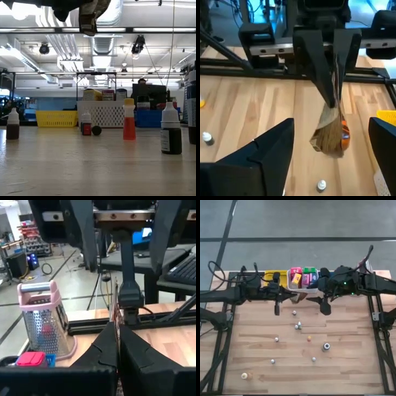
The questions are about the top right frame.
Question: How far must the end effector move forward until its tips are level with the crumpled brown packet located at (330, 135) in centimeters? Number only.
Answer: 3.4

Question: Lining up with the crumpled brown packet located at (330, 135) — what's the left/right and up/down move for the gripper in centimeters? Number only. Use signs: + is right and down.
Answer: 0.0, 2.9

